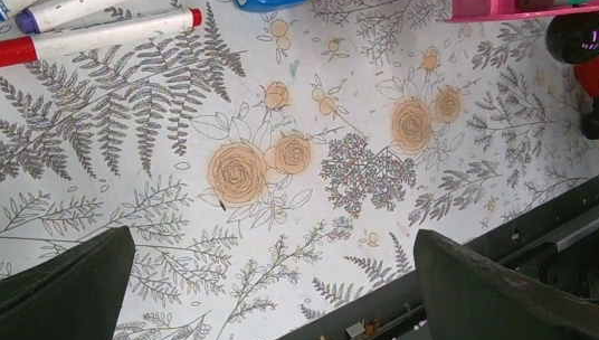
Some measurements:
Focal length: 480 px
Given pixel (568,104) and pixel (467,322), return the one farther from the camera.
pixel (568,104)
When you look at this photo, can you tell me which of the two, pixel (561,50) or pixel (267,173), is positioned farther away from the camera that took it?
pixel (267,173)
Give me the range from the camera to pixel (169,236). Measure in m.
approx. 0.281 meters
